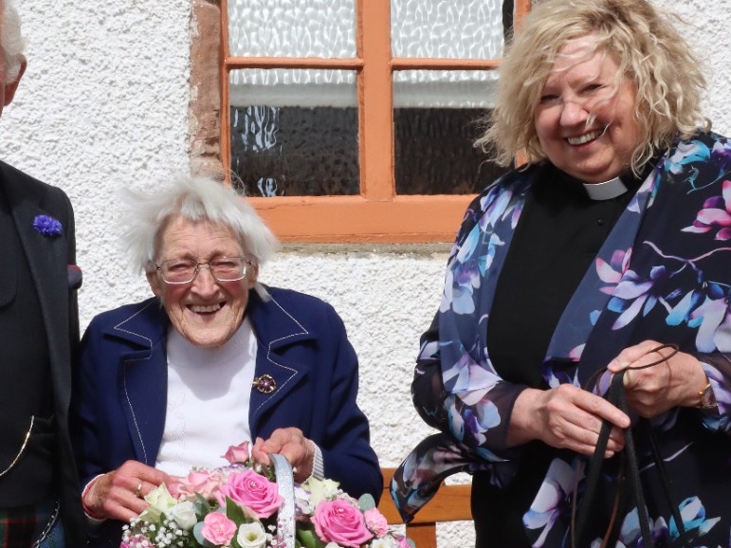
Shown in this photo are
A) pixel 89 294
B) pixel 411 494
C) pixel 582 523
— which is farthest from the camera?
pixel 89 294

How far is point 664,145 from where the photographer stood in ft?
8.37

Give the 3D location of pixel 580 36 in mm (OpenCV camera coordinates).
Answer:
(426, -472, 2572)

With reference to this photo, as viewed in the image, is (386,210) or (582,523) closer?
(582,523)

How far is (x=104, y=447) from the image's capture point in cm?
273

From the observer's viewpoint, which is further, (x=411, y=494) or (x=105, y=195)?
(x=105, y=195)

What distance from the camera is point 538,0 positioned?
4681 millimetres

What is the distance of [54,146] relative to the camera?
13.4ft

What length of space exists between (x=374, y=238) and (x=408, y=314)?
0.29m

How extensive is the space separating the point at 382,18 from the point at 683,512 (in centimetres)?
270

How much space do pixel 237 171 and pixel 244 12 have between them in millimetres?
579

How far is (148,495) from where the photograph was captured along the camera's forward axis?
243 cm

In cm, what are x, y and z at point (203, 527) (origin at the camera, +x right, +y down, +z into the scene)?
(-30, 46, 225)

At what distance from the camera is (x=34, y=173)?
4.07 metres

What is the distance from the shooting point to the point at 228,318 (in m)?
2.71

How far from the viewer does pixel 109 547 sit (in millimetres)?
2650

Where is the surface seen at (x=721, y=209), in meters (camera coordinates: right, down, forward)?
(0.67, -0.12, 2.45)

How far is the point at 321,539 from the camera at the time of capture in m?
2.33

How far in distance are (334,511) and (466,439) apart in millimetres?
336

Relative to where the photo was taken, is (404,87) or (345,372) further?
(404,87)

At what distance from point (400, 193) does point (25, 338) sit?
2.29 metres

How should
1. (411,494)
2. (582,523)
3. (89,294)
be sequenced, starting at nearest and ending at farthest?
(582,523), (411,494), (89,294)

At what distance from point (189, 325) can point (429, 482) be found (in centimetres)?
64
